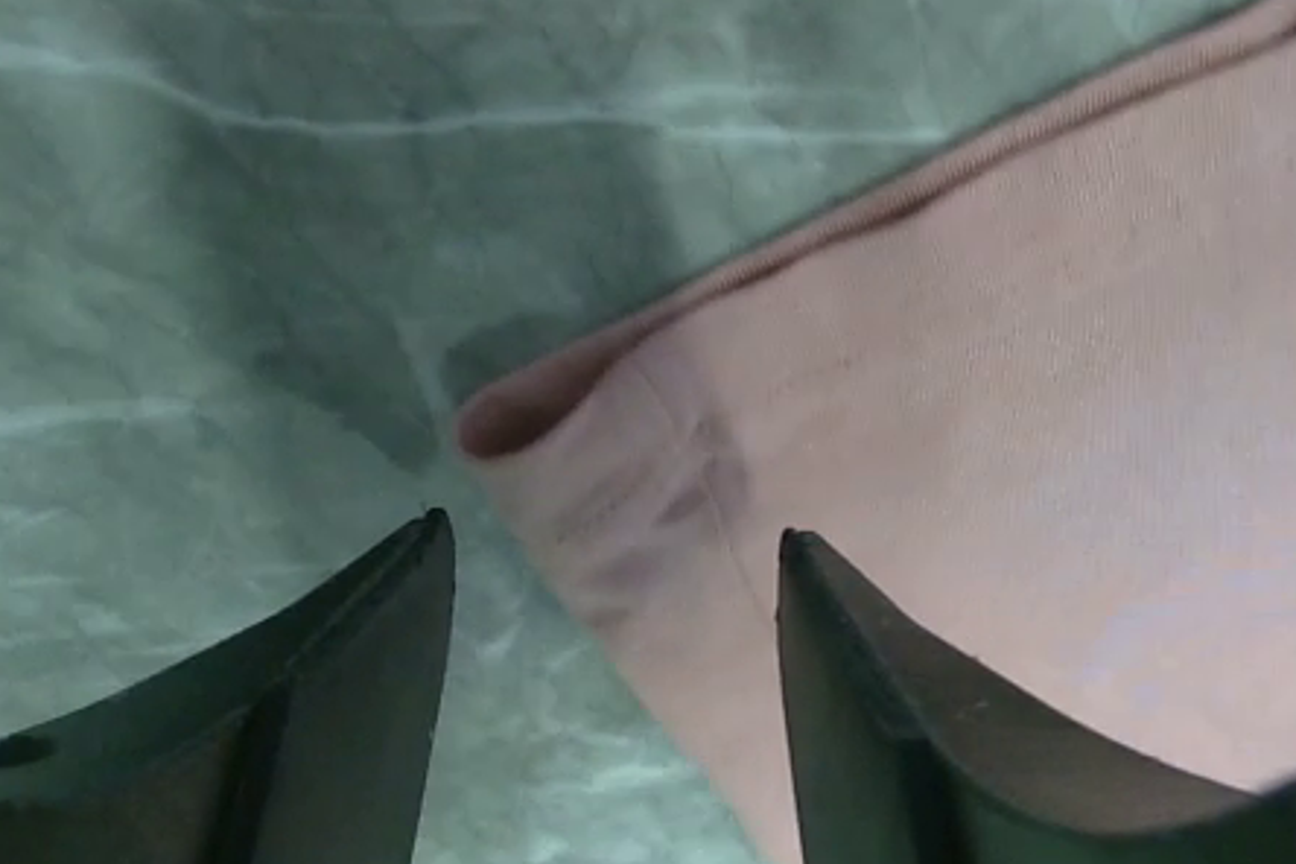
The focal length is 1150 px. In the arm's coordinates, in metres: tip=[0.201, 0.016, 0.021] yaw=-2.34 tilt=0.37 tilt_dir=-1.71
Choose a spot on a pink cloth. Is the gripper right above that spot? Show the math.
Pink cloth: pixel (1183, 392)
Going straight down, the gripper lands at: (584, 472)
Gap right in the image ≈ 0.099 m
Gap up in the image ≈ -0.004 m
Image right, in the arm's axes = (cos(yaw), sin(yaw)) = (cos(-2.34), sin(-2.34)) = (-0.696, -0.718)
Image up, in the arm's axes = (-sin(yaw), cos(yaw)) = (0.718, -0.696)
Move = gap right × image right + gap up × image up = 0.099 × (-0.696, -0.718) + (-0.004) × (0.718, -0.696) = (-0.072, -0.068) m
Goal = tip + move = (0.201, 0.016) + (-0.072, -0.068) = (0.129, -0.052) m
Distance to move = √((-0.072)² + (-0.068)²) = 0.099 m
Lined up (within 0.02 m)? 0.099 ≥ 0.02, so no
